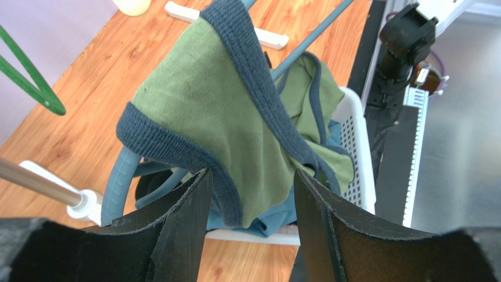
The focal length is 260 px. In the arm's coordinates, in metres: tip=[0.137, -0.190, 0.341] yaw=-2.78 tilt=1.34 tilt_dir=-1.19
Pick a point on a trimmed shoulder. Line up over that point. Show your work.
Trimmed shoulder: pixel (229, 117)
Where the gripper would land: (258, 193)
Offset right in the image: about -0.010 m
Offset up in the image: about 0.023 m
Image right, in the arm's axes = (cos(yaw), sin(yaw)) = (cos(-2.78), sin(-2.78)) = (-0.935, -0.354)
Image up, in the arm's axes = (-sin(yaw), cos(yaw)) = (0.354, -0.935)
Move = offset right * image right + offset up * image up = -0.010 * (-0.935, -0.354) + 0.023 * (0.354, -0.935) = (0.017, -0.018) m
Goal = tip + move = (0.137, -0.190) + (0.017, -0.018) = (0.154, -0.208) m
Distance to move = sqrt(0.017^2 + (-0.018)^2) = 0.025 m
Already lined up (within 0.02 m)? 0.025 >= 0.02, so no
